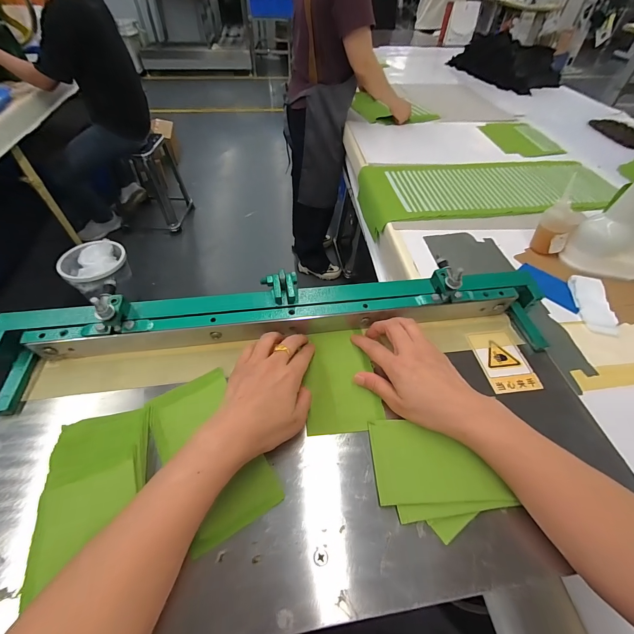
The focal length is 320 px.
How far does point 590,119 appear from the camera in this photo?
4.523 ft

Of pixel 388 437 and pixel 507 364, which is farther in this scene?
pixel 507 364

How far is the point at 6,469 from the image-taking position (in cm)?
30.8

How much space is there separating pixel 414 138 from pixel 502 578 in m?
1.258

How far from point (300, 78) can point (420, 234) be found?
2.621ft

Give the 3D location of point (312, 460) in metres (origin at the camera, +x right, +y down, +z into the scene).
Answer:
(-0.004, 0.142, 0.315)

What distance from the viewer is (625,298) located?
0.632 m

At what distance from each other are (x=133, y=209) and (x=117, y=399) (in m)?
2.194

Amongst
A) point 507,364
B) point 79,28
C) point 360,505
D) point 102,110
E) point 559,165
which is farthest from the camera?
point 102,110

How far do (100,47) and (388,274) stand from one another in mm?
1776

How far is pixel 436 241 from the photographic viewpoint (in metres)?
0.775

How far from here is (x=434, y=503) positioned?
0.956 ft

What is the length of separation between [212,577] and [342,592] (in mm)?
105

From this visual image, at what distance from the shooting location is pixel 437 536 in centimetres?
27.8

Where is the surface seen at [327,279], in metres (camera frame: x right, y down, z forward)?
(0.057, -0.213, 1.796)

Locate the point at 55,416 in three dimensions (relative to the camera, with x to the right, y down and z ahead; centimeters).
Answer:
(-28.8, 11.0, 35.1)

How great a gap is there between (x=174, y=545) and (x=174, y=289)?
2147 mm

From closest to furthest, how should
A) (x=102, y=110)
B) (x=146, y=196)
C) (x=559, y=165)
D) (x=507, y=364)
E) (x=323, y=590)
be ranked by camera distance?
(x=323, y=590), (x=507, y=364), (x=559, y=165), (x=102, y=110), (x=146, y=196)

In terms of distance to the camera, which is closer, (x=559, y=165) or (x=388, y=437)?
(x=388, y=437)

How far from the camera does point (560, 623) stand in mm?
354

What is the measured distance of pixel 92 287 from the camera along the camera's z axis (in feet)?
4.776

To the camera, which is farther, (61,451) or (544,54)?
(544,54)

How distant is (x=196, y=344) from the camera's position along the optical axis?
380 millimetres
